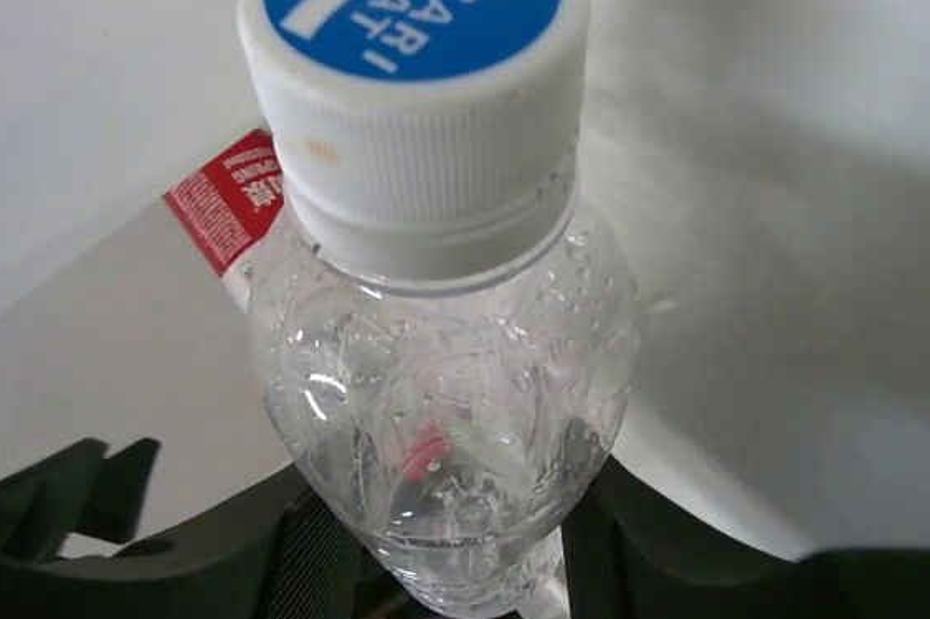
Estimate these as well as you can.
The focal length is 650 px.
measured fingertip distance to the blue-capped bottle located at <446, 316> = 0.07 meters
